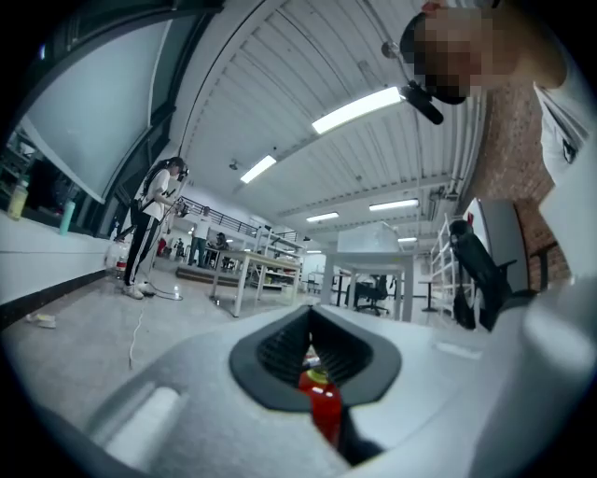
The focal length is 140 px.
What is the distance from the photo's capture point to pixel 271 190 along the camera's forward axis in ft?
12.624

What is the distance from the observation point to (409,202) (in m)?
2.711

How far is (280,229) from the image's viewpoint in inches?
220.11

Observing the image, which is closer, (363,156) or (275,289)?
(363,156)

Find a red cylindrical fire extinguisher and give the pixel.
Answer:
[323, 403]

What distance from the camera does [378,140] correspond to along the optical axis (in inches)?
76.11

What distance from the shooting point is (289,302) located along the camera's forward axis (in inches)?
112.17

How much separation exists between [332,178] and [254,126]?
1.955 m

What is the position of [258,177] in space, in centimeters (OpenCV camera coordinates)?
(-113.7, -153.0, 333.2)

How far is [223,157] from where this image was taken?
2.699 meters

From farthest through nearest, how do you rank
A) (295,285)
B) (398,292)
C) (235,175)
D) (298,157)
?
1. (235,175)
2. (298,157)
3. (295,285)
4. (398,292)

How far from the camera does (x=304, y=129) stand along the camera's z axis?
199.0 cm

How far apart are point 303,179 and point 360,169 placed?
132.9cm

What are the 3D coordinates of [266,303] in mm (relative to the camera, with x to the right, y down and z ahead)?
(-643, 1143, 2256)

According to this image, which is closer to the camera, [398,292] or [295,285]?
[398,292]

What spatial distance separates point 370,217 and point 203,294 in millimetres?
4818

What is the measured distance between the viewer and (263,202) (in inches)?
175.33

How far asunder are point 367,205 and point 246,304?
3.806 meters
